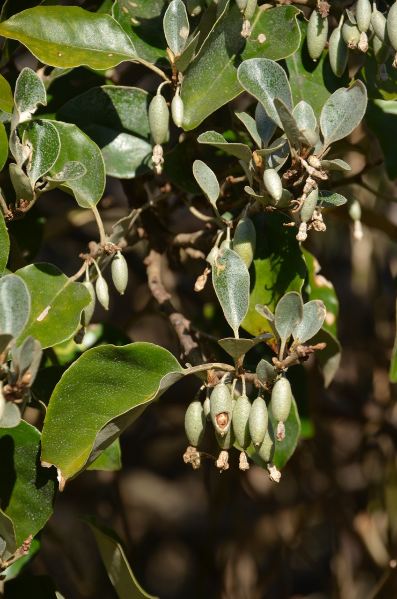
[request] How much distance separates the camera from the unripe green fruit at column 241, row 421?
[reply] 22.9 centimetres.
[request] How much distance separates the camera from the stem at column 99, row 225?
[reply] 26.1 centimetres.
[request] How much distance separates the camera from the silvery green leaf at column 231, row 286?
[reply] 24.8 centimetres.
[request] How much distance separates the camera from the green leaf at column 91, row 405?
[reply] 24.7 centimetres.
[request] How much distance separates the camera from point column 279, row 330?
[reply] 23.0 centimetres.
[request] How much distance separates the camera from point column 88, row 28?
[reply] 27.0 centimetres.
